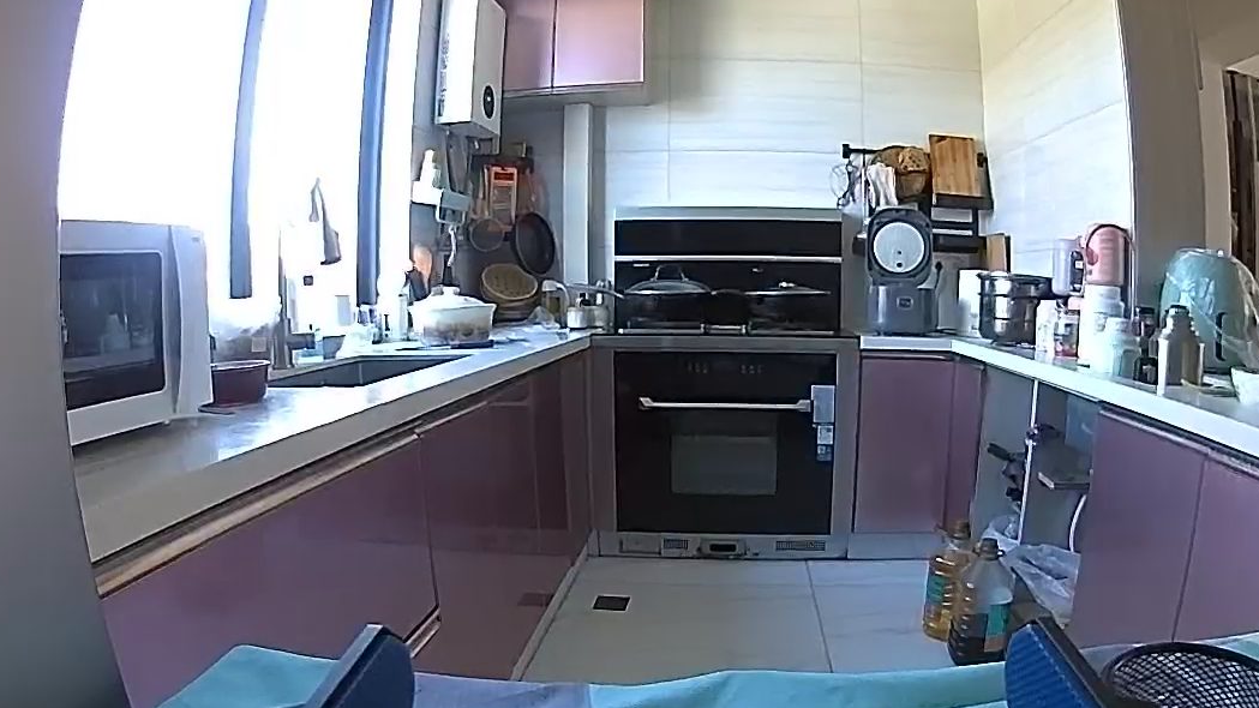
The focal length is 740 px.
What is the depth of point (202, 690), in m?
0.35
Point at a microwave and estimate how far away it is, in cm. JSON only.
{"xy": [136, 352], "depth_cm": 65.2}
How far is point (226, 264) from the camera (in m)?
1.43
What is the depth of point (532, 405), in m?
1.82
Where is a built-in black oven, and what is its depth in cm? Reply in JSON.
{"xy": [723, 443], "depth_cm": 245.3}
